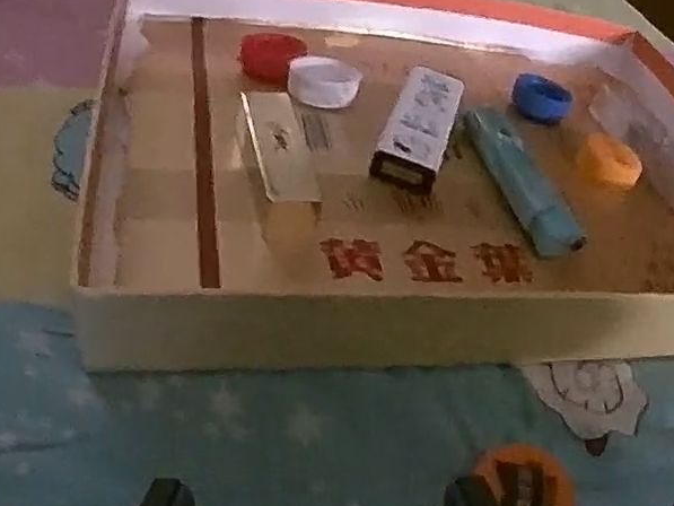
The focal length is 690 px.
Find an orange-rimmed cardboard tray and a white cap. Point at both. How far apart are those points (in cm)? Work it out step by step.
Orange-rimmed cardboard tray: pixel (172, 304), depth ≈ 16.5 cm
White cap: pixel (316, 79), depth ≈ 27.5 cm
Offset in the image plane ≈ 10.0 cm
Depth offset = 27.5 - 16.5 = 11.0 cm
Distance = sqrt(offset in the image plane^2 + depth offset^2) = sqrt(10.0^2 + 11.0^2) = 14.9 cm
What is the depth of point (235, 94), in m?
0.282
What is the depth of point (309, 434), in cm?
18.1
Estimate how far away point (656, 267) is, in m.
0.259
